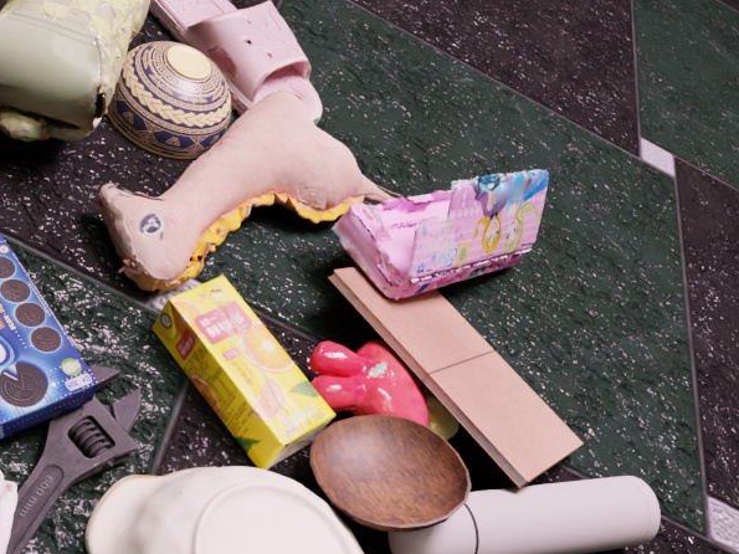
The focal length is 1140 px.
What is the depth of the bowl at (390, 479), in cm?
76.4
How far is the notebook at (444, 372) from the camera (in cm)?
89.6
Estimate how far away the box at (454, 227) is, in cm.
96.6
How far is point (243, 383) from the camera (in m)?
0.79
